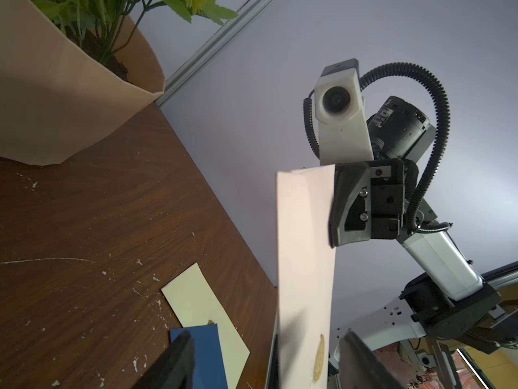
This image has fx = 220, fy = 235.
### Fingertips to the flower pot near column 41, row 101, what's the distance?
[A] 62 mm [B] 132 mm [C] 280 mm
[C]

